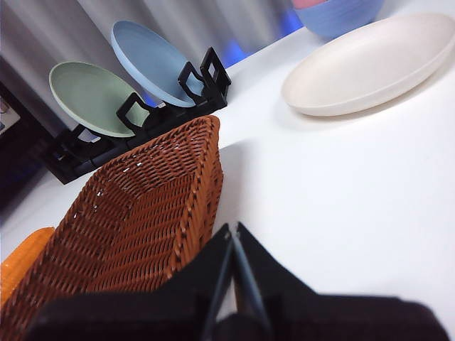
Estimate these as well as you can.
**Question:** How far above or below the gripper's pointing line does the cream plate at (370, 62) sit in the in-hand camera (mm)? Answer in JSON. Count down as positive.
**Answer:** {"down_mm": -50}

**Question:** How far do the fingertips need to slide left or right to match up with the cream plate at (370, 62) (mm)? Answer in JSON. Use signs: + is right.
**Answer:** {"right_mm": 182}

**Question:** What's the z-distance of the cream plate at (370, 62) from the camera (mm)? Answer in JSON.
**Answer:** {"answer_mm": 427}

